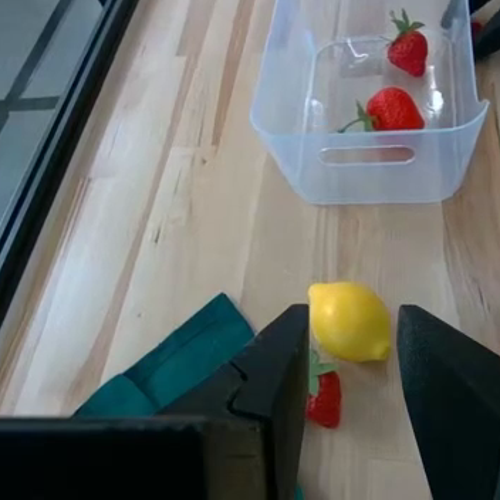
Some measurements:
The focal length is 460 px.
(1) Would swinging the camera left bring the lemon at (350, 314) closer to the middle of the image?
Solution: no
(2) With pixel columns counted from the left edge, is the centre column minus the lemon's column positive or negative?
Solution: negative
